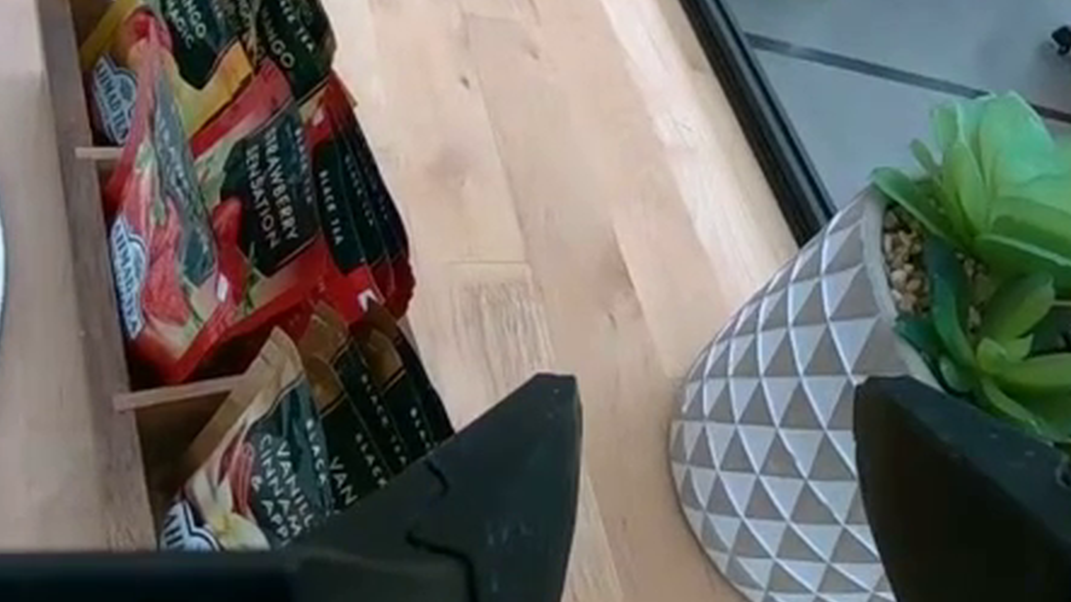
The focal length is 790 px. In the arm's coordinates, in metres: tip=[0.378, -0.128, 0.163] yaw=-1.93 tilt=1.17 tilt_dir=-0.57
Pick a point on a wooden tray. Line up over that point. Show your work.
Wooden tray: at (151, 421)
Spot straight below the gripper: below the picture
Error right in the picture ≈ -0.085 m
Error up in the picture ≈ 0.034 m
Picture right, in the arm's axes = (cos(yaw), sin(yaw)) = (cos(-1.93), sin(-1.93)) = (-0.352, -0.936)
Picture up, in the arm's axes = (-sin(yaw), cos(yaw)) = (0.936, -0.352)
Move = error right × picture right + error up × picture up = -0.085 × (-0.352, -0.936) + 0.034 × (0.936, -0.352) = (0.062, 0.068) m
Target = tip + move = (0.378, -0.128) + (0.062, 0.068) = (0.440, -0.060) m
Distance to move = √(0.062² + 0.068²) = 0.092 m
Lined up before moving (within 0.02 m)? 0.092 ≥ 0.02, so no
